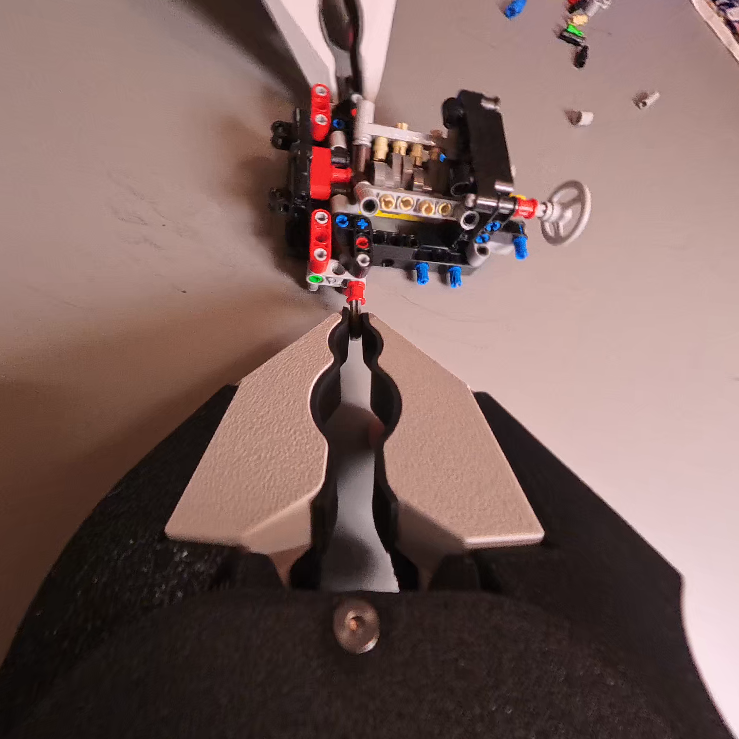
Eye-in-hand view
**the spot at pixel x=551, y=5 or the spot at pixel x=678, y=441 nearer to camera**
the spot at pixel x=678, y=441

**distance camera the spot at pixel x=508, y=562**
around 63 mm

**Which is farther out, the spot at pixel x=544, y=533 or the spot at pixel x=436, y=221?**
the spot at pixel x=436, y=221

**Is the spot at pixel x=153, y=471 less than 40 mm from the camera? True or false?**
false

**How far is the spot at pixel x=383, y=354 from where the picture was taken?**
around 109 mm

